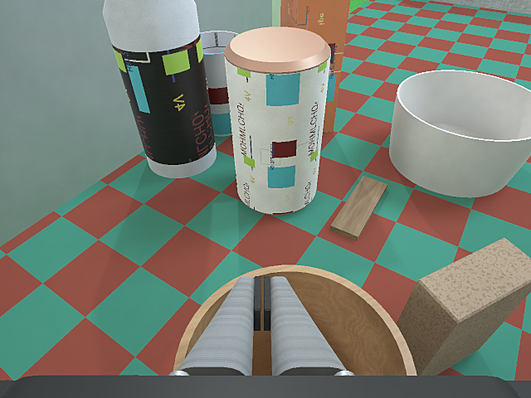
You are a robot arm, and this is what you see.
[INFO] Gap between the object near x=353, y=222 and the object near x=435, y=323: 3 inches
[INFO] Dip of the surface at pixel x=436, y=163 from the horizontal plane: 84°
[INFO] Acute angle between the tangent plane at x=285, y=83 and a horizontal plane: 90°
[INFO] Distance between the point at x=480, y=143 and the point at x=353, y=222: 4 inches
